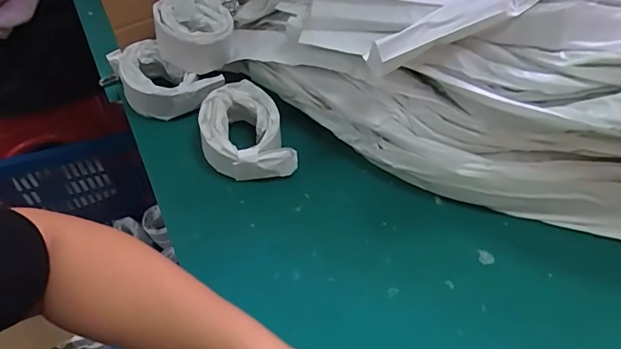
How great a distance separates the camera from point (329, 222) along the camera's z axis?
18.71 inches

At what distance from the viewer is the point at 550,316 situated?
1.417 feet

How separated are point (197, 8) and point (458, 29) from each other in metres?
0.312

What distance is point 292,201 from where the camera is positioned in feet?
1.594

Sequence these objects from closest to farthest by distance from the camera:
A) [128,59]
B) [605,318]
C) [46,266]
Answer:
[46,266] < [605,318] < [128,59]

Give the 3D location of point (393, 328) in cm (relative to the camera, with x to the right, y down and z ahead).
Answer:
(7.3, 13.7, 41.3)

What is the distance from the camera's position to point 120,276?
0.303 m

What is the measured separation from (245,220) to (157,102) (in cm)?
18.5

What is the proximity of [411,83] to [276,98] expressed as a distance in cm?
17.3

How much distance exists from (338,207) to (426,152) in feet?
0.340

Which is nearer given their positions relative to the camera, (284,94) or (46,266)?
(46,266)

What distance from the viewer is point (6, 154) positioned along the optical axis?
0.969 meters

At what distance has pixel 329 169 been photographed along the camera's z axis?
0.517 metres

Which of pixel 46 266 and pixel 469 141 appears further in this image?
pixel 469 141

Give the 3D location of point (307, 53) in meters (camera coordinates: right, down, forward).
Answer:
(-0.004, -0.132, 0.503)

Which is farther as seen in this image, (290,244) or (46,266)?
(290,244)

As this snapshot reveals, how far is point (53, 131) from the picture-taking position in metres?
0.969

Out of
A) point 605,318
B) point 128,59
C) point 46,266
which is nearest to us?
point 46,266

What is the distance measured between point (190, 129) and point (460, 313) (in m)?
0.351

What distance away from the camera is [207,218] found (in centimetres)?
47.7

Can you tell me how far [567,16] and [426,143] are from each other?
0.538ft

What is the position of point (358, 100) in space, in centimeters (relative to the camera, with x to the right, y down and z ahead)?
(4.8, -7.6, 48.5)

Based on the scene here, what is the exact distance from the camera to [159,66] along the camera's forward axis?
0.577 metres
